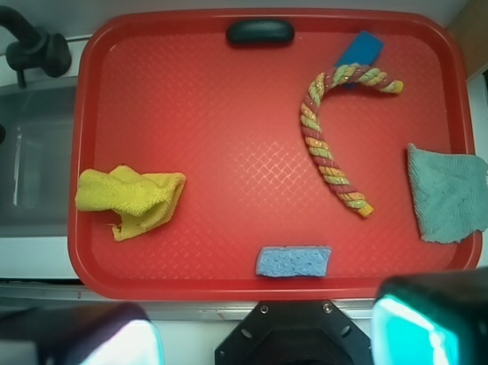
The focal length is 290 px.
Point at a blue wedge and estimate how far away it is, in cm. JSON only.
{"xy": [360, 50], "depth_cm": 32.3}
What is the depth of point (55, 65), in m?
0.311
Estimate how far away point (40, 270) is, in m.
0.304
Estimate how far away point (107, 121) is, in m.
0.319
